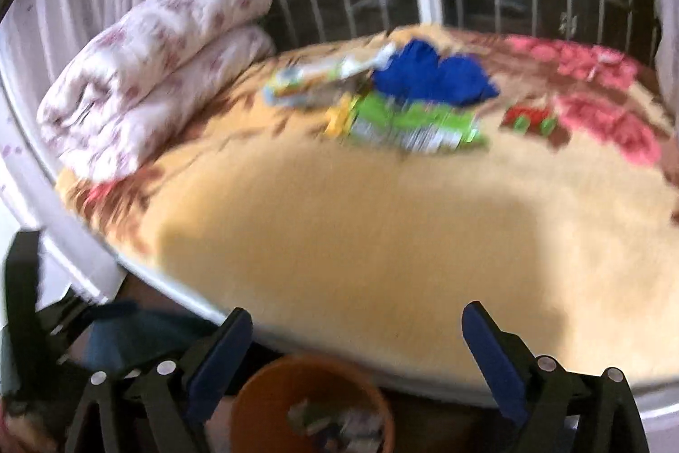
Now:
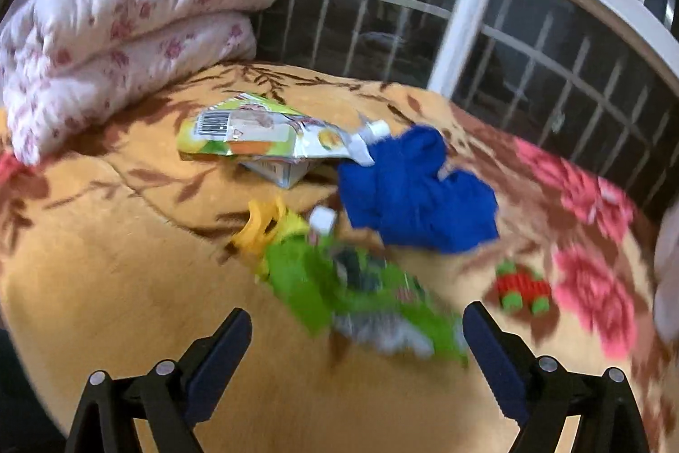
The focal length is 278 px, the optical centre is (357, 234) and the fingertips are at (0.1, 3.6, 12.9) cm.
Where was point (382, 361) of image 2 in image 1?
[431, 157]
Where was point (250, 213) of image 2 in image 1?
[327, 121]
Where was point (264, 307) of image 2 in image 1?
[353, 150]
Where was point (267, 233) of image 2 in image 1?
[342, 120]
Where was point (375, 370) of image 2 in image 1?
[427, 160]
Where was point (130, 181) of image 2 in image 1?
[232, 140]
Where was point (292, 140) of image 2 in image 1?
[338, 69]
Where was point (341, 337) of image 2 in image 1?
[404, 150]
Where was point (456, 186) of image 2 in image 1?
[450, 64]
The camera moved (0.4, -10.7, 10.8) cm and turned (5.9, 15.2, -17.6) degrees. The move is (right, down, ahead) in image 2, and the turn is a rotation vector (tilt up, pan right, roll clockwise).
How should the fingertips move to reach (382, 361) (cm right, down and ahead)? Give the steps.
In image 1: (431, 157)
Lens distortion: too large to triangulate
Depth ≈ 15.0 cm
Right of the camera ≈ 1.5 cm
Down from the camera ≈ 7.4 cm
Offset = (right, down, depth) - fingertips = (1.5, 7.4, 15.0) - (0.1, 3.6, 12.9) = (1.4, 3.8, 2.1) cm
Between the fingers? no
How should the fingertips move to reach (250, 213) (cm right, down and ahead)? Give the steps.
In image 1: (327, 121)
Lens distortion: too large to triangulate
Depth ≈ 21.0 cm
Right of the camera ≈ -8.5 cm
Down from the camera ≈ -1.6 cm
Offset = (right, down, depth) - fingertips = (-8.5, -1.6, 21.0) - (0.1, 3.6, 12.9) = (-8.6, -5.2, 8.1) cm
Between the fingers? no
